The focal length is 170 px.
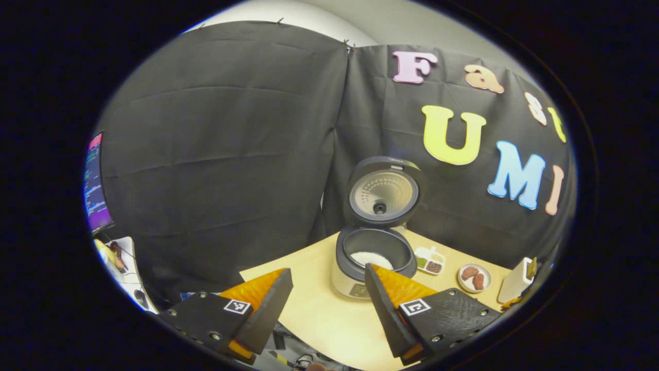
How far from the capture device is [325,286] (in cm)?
44.8

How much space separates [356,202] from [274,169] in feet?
1.807

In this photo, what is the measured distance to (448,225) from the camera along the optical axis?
711 mm

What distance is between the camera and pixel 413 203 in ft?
1.602

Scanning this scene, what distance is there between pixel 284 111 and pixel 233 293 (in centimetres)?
92.9

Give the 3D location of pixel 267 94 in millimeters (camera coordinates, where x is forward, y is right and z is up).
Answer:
(686, -333, 576)

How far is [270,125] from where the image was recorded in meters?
0.766

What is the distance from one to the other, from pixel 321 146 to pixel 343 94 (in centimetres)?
48.0

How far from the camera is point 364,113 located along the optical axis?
36.20 inches

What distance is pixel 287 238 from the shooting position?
1.049 meters

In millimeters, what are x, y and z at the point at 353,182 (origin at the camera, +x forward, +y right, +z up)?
(457, 65, 24)

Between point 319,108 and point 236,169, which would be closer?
point 236,169

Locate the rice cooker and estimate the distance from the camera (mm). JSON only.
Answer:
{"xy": [373, 257], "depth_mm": 531}

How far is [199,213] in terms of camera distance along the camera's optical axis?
0.634 m

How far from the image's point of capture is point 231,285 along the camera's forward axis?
2.704ft

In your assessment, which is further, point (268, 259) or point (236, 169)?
point (268, 259)

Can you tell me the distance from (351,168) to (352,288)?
860 mm

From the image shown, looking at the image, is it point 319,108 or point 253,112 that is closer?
point 253,112
